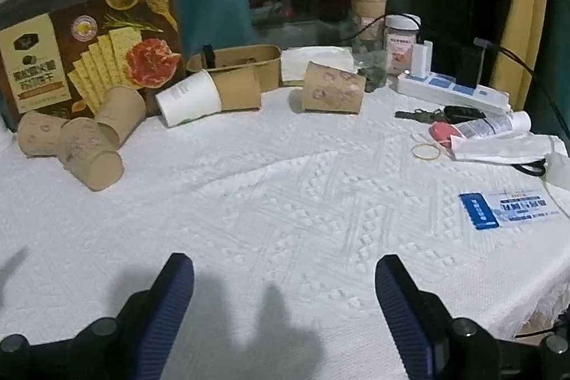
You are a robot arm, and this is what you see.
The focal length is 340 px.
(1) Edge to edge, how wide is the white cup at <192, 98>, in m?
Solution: about 0.059 metres
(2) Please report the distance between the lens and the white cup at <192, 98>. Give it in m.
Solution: about 0.478 metres
